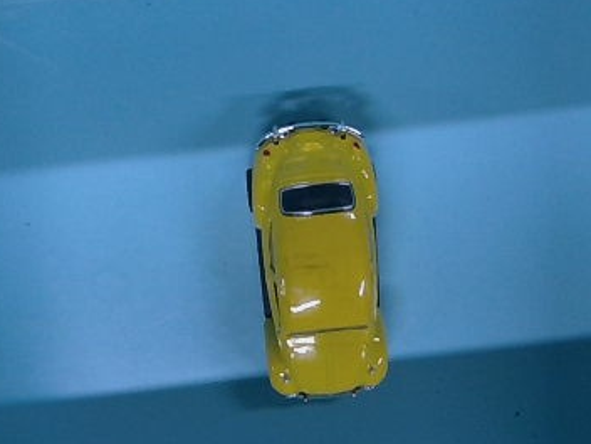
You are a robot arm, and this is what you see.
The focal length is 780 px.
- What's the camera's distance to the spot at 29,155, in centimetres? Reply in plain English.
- The spot at 29,155 is at a depth of 29.2 centimetres.
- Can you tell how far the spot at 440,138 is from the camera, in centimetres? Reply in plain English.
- Seen from the camera, the spot at 440,138 lies at a depth of 29.4 centimetres.
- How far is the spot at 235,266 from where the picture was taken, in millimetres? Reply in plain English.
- In camera coordinates, the spot at 235,266 has a depth of 308 millimetres.
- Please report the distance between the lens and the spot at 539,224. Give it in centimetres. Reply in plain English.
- Seen from the camera, the spot at 539,224 lies at a depth of 30.6 centimetres.
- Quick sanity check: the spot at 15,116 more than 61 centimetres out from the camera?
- no
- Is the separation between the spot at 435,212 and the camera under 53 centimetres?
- yes
